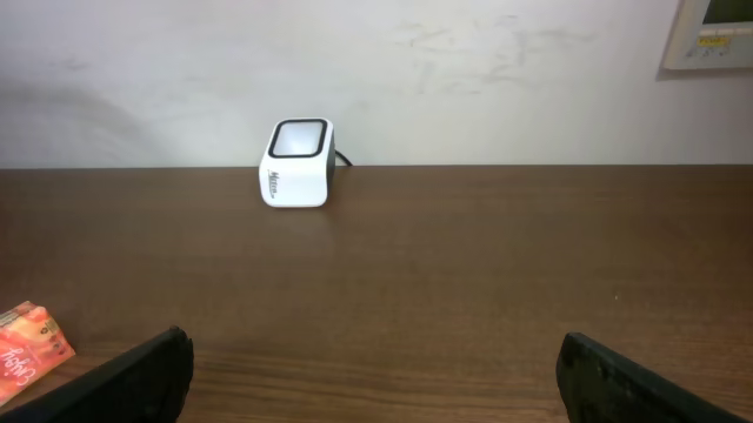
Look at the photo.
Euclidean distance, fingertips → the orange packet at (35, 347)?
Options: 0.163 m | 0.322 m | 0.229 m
0.322 m
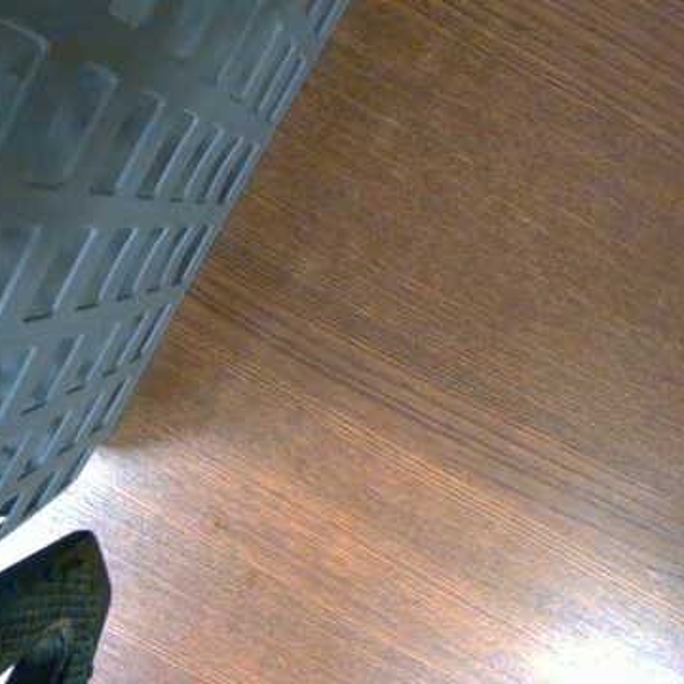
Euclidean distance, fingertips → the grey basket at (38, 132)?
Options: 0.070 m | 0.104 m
0.104 m
